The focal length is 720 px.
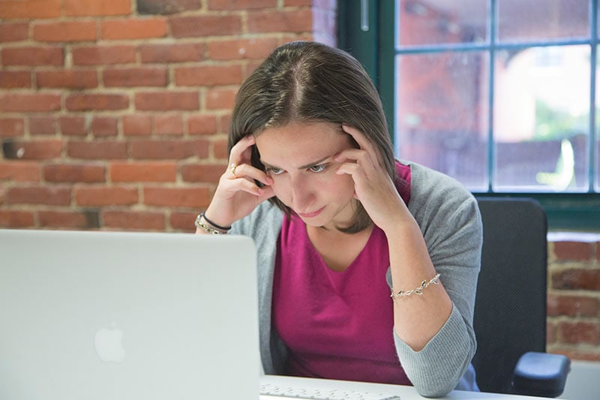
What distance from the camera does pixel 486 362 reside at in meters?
1.63

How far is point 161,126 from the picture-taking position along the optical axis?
2236 mm

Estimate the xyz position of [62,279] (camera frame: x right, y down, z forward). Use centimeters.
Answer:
(-28, 10, 86)

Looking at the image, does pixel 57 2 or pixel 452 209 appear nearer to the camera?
pixel 452 209

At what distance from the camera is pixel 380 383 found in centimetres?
131

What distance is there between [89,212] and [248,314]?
1666mm

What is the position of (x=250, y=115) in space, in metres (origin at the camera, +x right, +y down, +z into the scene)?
(-0.09, -0.16, 1.35)

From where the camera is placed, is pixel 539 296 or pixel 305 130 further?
pixel 539 296

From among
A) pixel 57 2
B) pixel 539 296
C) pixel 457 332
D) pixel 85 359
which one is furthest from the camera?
pixel 57 2

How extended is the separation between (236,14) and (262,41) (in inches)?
4.5

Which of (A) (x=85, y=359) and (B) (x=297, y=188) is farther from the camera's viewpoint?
(B) (x=297, y=188)

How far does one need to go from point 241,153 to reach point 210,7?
0.85 meters

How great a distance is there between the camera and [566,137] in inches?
86.1

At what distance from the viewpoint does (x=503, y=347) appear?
5.29ft

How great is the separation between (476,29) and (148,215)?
118cm

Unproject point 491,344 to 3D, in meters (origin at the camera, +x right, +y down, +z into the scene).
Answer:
(0.43, 0.33, 1.62)

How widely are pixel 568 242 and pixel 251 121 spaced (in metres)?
1.15

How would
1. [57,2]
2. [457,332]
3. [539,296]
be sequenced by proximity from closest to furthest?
[457,332], [539,296], [57,2]

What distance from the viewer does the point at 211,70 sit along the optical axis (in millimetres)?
2160

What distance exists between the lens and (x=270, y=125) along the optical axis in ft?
4.32

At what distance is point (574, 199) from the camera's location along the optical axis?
219cm

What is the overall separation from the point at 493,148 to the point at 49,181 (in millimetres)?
1443

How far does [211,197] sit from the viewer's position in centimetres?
222
